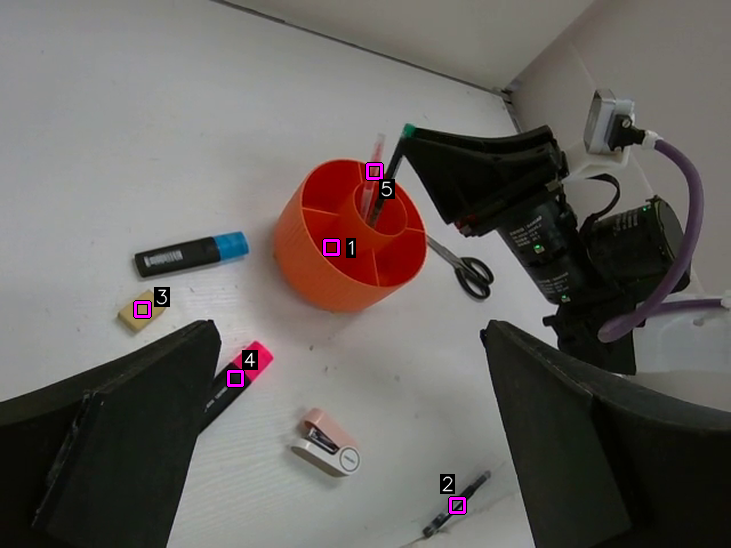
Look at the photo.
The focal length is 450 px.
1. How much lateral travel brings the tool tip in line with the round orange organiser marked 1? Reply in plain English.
I need to move sideways to line up with the round orange organiser marked 1, and the move is 3 cm to the left.
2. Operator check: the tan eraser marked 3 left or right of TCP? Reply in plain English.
Compared with the jaws, the tan eraser marked 3 is off to the left.
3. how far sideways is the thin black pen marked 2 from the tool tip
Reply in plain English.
Measured left/right from the fingertips, the thin black pen marked 2 sits 10 cm to the right.
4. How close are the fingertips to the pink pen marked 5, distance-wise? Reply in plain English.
The Euclidean distance from the gripper fingertips to the pink pen marked 5 is 30 cm.
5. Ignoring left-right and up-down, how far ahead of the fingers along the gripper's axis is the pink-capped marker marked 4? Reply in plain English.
The gripper's remaining advance to be level with the pink-capped marker marked 4 is 10 cm.
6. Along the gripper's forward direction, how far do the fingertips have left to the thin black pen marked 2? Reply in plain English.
For the fingertips to be even with the thin black pen marked 2, the arm must advance 3 cm.
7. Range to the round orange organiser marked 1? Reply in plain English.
The round orange organiser marked 1 sits 45 cm from the camera.
